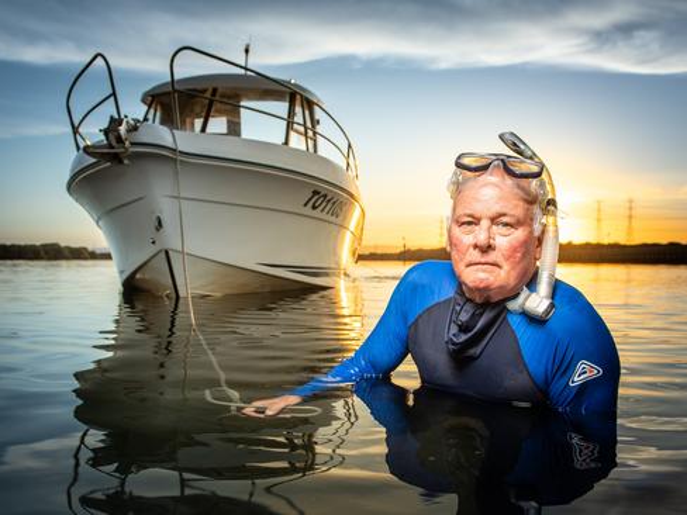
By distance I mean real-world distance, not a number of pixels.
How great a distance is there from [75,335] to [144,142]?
365cm

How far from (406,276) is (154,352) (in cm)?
234

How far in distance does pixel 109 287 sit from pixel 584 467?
45.7 feet

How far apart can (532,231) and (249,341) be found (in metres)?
3.11

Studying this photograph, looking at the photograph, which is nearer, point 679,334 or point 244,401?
point 244,401

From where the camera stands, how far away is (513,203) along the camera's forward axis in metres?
2.33

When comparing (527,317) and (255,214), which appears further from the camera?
(255,214)

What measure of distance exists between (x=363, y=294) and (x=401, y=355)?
9155mm

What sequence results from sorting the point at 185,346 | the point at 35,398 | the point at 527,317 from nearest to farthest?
the point at 527,317, the point at 35,398, the point at 185,346

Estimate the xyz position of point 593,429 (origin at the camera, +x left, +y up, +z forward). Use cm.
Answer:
(-101, -70, 230)

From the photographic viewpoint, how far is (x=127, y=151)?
793 centimetres

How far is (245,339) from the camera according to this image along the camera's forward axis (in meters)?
4.98

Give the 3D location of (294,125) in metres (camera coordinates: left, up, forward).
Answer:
(0.90, 2.42, 10.35)

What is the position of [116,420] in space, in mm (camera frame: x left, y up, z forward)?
(980, -700, 2413)

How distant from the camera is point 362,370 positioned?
3151 millimetres

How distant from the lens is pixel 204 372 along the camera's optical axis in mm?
3552

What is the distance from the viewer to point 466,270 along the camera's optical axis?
239 cm

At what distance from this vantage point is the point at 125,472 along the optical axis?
1.78m

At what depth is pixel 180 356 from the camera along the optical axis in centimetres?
409

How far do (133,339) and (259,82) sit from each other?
650cm

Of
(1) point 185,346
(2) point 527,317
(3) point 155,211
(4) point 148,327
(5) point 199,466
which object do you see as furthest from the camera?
(3) point 155,211

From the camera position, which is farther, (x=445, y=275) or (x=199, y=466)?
(x=445, y=275)

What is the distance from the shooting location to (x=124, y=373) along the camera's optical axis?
11.4ft
